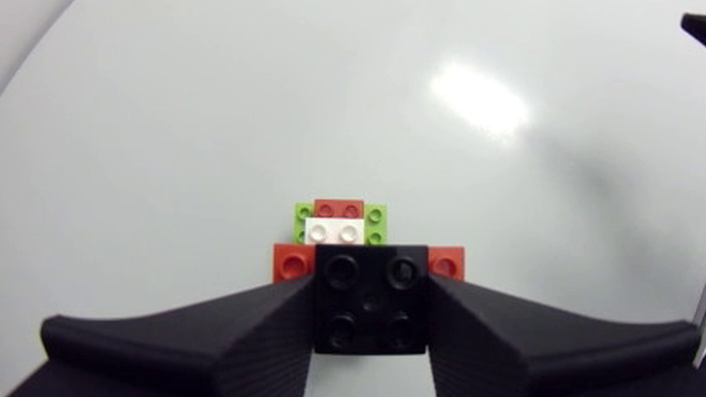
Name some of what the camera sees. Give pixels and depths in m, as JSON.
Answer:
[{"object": "black brick", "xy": [369, 301], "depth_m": 0.107}]

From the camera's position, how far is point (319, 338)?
108mm

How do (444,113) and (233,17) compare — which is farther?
(233,17)

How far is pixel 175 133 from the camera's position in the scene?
12.68 inches

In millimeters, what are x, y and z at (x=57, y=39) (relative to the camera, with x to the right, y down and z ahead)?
(-403, -207, 358)

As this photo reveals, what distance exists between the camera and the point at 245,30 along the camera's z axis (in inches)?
13.56

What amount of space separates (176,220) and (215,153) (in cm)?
6.8

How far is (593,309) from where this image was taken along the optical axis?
281mm

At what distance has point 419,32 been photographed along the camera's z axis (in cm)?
34.1

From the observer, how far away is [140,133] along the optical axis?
323 mm

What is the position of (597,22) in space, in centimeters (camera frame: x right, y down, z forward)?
(29.2, -20.9, 34.7)

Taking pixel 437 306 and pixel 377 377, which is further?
pixel 377 377

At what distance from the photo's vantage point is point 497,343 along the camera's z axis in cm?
5.4

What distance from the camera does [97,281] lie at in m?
0.294

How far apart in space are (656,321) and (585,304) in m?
0.102

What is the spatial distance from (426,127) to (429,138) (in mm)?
11

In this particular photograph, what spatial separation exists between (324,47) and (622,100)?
12.71 inches

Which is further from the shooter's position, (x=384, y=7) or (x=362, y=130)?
(x=384, y=7)
